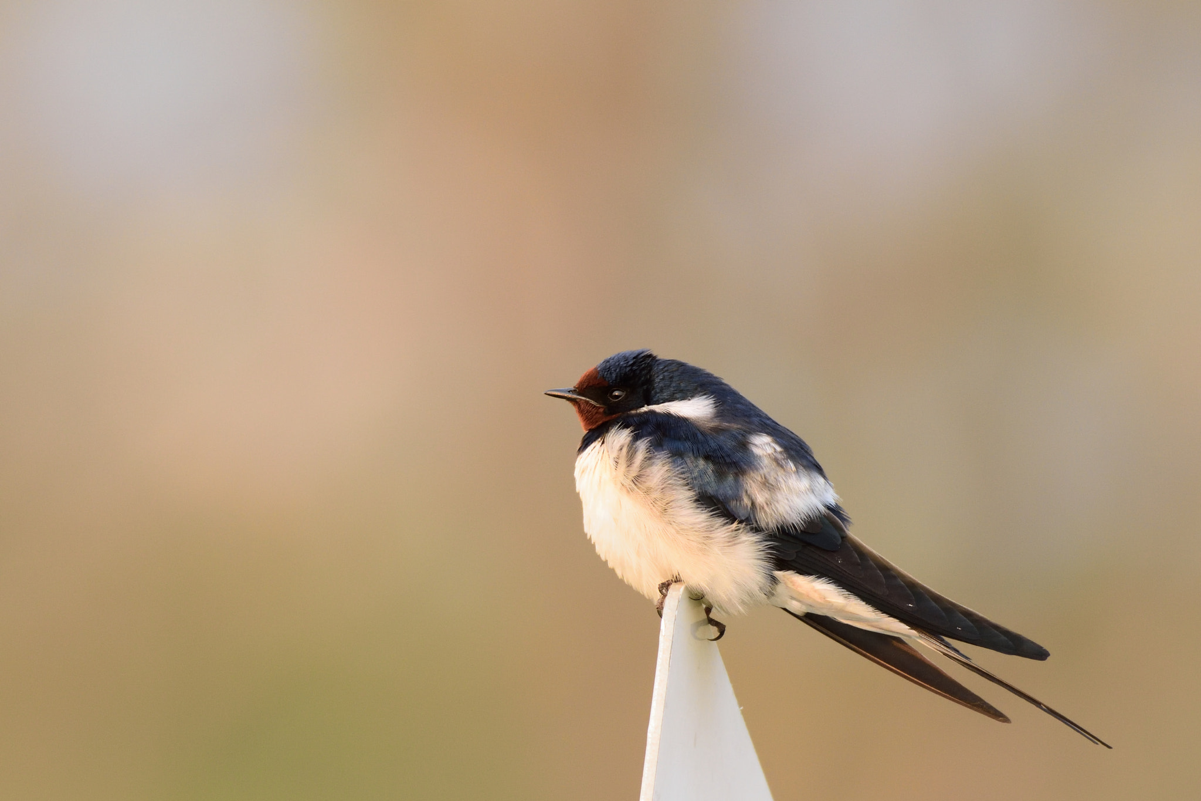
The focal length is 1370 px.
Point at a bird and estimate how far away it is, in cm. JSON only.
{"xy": [757, 527], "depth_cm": 33.8}
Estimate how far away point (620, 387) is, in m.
0.37
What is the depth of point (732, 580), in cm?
33.4
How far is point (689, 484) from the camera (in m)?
0.34
